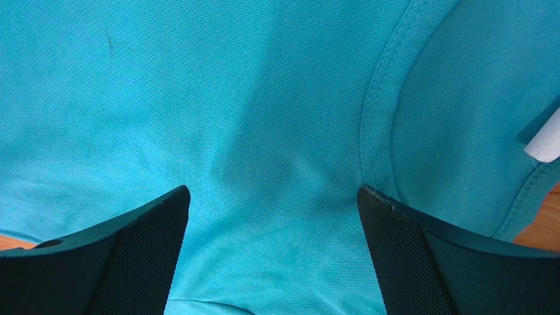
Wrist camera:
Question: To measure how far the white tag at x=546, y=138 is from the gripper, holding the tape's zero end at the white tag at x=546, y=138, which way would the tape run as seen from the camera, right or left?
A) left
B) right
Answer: A

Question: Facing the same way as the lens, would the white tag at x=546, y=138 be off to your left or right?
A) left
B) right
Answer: B

